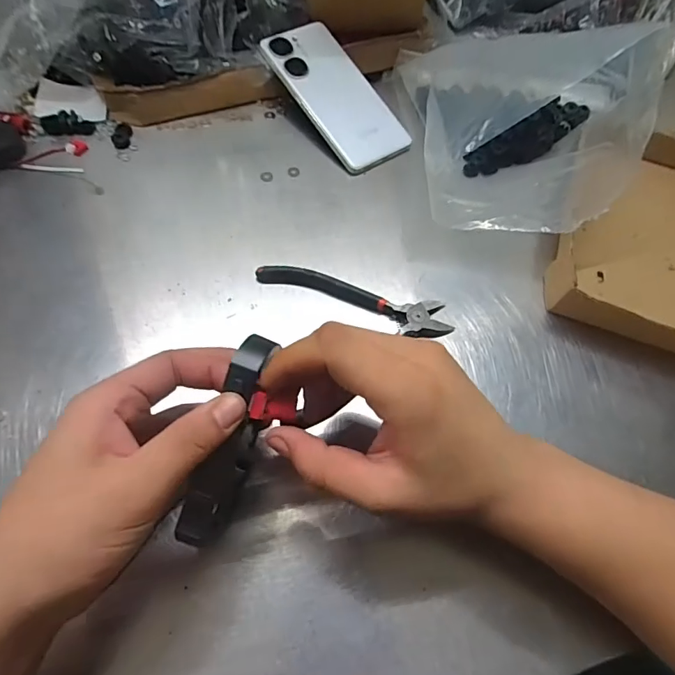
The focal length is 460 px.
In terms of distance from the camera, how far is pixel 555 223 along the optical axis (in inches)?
14.33

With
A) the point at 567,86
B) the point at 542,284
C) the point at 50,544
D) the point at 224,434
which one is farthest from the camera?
the point at 567,86

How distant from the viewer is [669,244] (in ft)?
1.374

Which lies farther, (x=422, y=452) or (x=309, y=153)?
(x=309, y=153)

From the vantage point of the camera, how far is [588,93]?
48.1cm

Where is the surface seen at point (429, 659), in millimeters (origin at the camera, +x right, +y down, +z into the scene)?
(50, 176, 253)

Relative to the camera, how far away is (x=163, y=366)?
23.3 centimetres

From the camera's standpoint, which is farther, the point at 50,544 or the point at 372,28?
the point at 372,28

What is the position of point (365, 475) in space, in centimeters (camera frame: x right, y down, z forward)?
(1.3, 6.4, 21.3)

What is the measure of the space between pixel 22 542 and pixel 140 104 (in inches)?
15.68

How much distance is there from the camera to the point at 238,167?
1.386ft

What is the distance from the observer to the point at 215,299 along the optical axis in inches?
13.91

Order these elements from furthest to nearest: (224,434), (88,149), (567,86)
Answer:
1. (567,86)
2. (88,149)
3. (224,434)

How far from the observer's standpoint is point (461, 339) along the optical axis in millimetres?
348

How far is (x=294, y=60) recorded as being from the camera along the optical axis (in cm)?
44.6

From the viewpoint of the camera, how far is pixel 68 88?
446 millimetres

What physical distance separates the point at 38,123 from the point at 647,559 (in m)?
0.558

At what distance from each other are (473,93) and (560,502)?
43.9 centimetres

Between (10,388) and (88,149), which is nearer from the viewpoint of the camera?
(10,388)

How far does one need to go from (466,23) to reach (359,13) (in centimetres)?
13.8

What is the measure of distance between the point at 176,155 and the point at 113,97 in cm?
8.1

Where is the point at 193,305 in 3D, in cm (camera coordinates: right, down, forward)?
(-10.8, -2.4, 34.9)

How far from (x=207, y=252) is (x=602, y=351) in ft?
1.038
